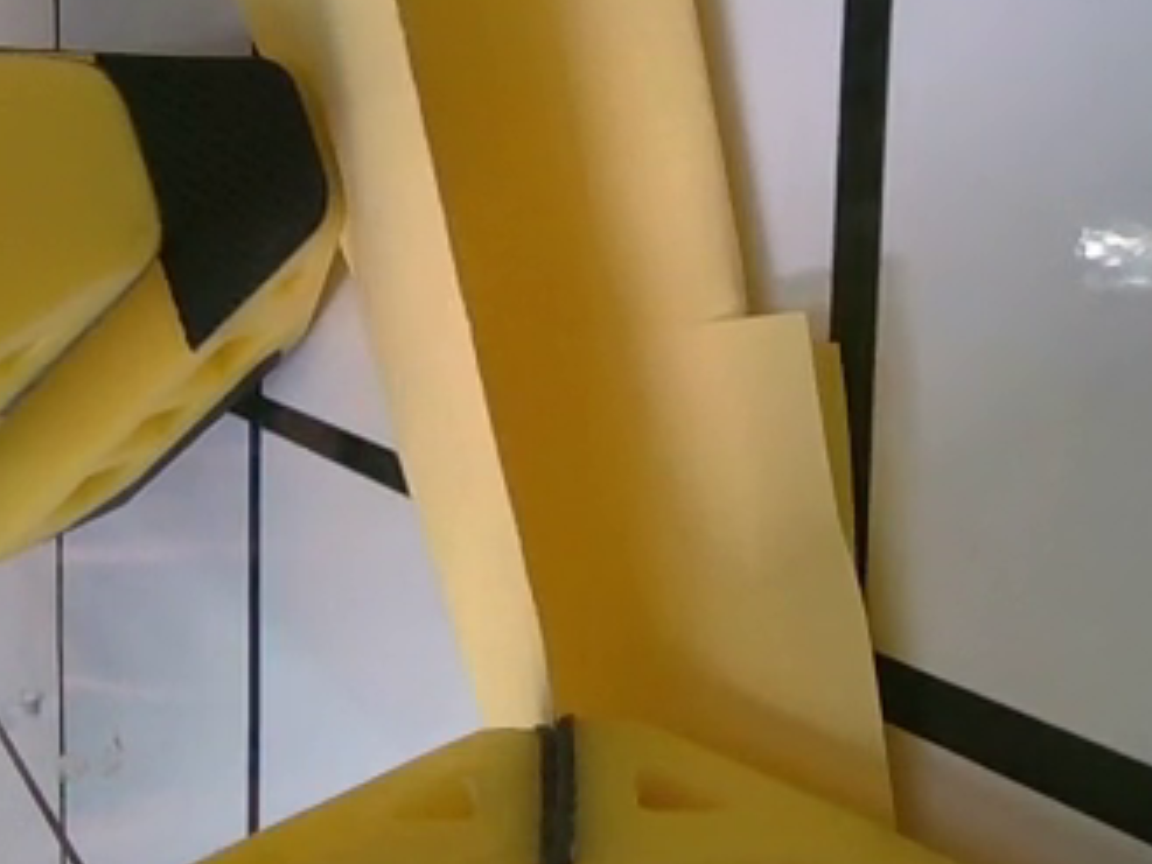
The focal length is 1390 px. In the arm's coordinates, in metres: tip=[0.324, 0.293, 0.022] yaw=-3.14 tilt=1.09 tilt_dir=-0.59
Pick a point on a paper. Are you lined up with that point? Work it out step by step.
Paper: at (481, 8)
Where the gripper would land if lowered straight down: (698, 775)
Offset right in the picture: about -0.015 m
Offset up in the picture: about 0.058 m
Picture right, in the arm's axes = (cos(yaw), sin(yaw)) = (cos(-3.14), sin(-3.14)) = (-1.000, -0.002)
Picture up, in the arm's axes = (-sin(yaw), cos(yaw)) = (0.002, -1.000)
Move = offset right * picture right + offset up * picture up = -0.015 * (-1.000, -0.002) + 0.058 * (0.002, -1.000) = (0.015, -0.058) m
New position = tip + move = (0.324, 0.293) + (0.015, -0.058) = (0.339, 0.235) m
Distance to move = sqrt(0.015^2 + (-0.058)^2) = 0.060 m
Lined up (within 0.02 m)? 0.060 >= 0.02, so no
